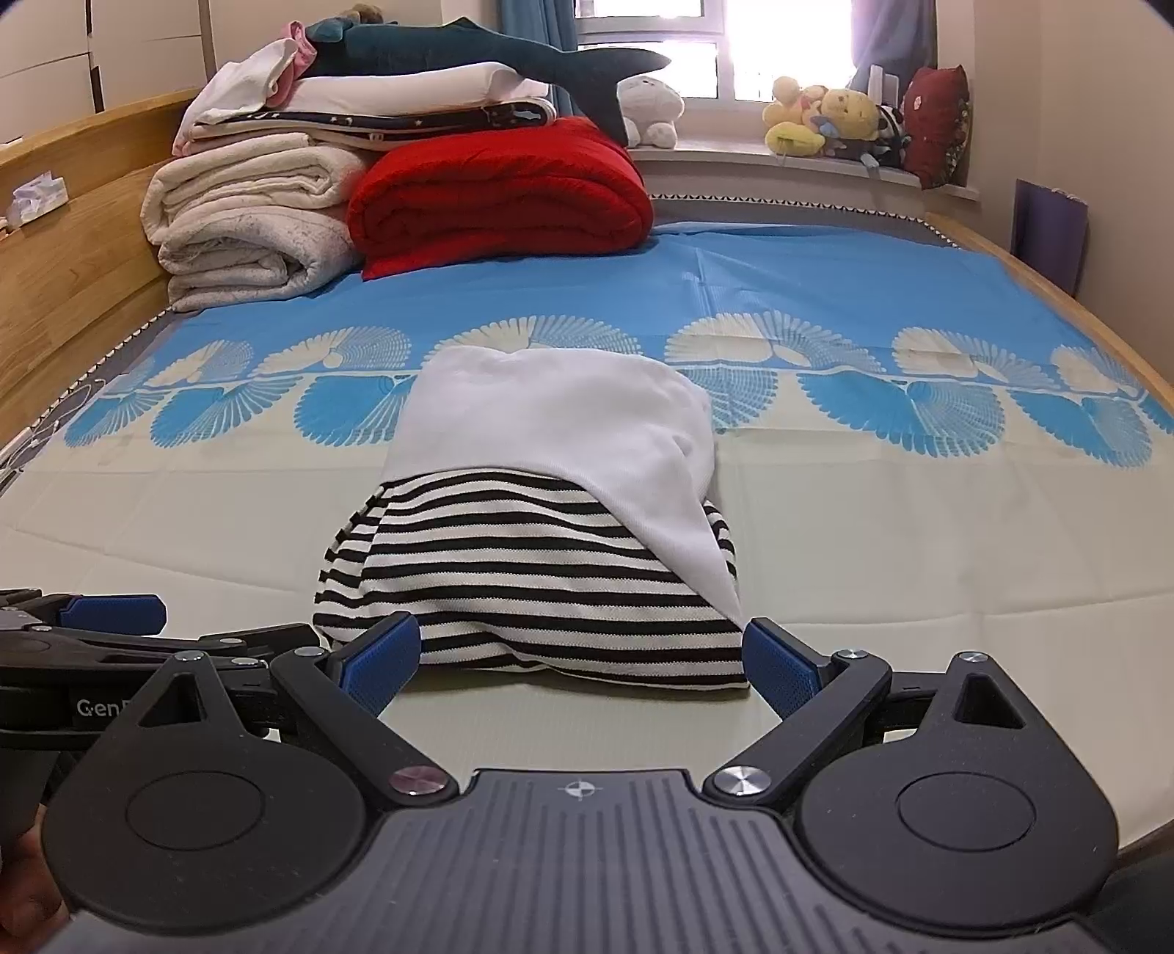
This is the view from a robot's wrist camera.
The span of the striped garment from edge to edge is 124mm.
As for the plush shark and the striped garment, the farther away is the plush shark.
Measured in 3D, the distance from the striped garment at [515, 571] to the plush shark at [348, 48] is 1229mm.
